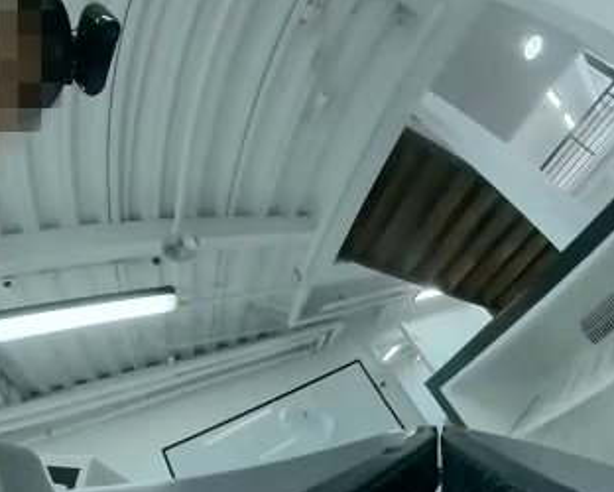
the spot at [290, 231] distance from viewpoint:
90.5 inches
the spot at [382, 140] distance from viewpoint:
74.1 inches
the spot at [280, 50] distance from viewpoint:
60.6 inches
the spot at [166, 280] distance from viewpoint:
94.2 inches
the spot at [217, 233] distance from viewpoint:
81.9 inches
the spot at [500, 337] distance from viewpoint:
10.3 inches
